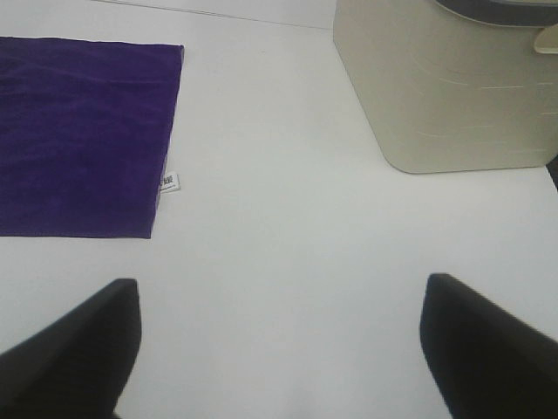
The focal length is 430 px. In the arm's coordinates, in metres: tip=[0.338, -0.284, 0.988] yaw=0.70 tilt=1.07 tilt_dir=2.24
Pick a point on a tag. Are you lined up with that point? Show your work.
Tag: at (170, 182)
Where the gripper would land, going straight down: below the image
Offset right in the image ≈ -0.094 m
Offset up in the image ≈ 0.249 m
Image right, in the arm's axes = (cos(yaw), sin(yaw)) = (cos(0.70), sin(0.70)) = (0.765, 0.644)
Image up, in the arm's axes = (-sin(yaw), cos(yaw)) = (-0.644, 0.765)
Move = offset right × image right + offset up × image up = -0.094 × (0.765, 0.644) + 0.249 × (-0.644, 0.765) = (-0.232, 0.130) m
New position = tip + move = (0.338, -0.284) + (-0.232, 0.130) = (0.106, -0.154) m
Length of the move = √((-0.232)² + 0.130²) = 0.266 m
Lined up (within 0.02 m)? 0.266 ≥ 0.02, so no
